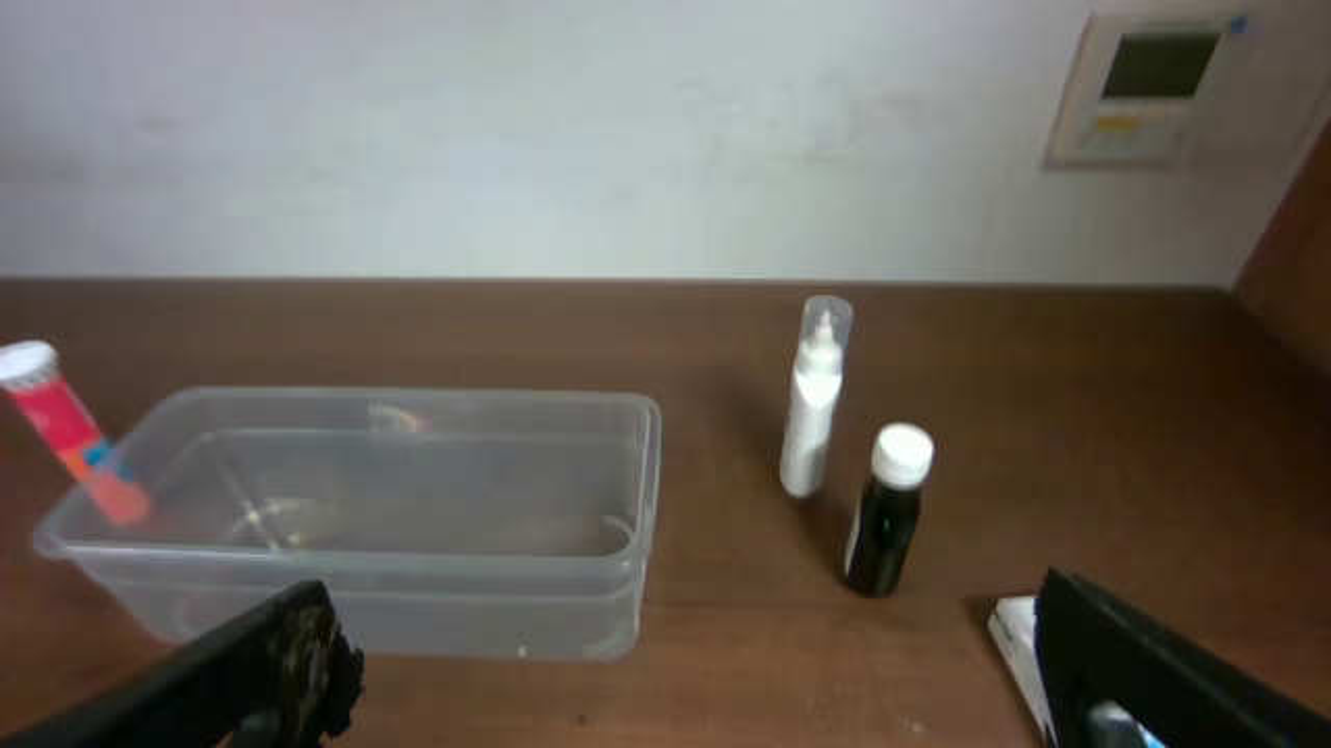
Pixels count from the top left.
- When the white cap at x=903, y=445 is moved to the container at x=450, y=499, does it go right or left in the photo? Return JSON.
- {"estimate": "left"}
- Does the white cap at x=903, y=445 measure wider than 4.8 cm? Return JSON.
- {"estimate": false}
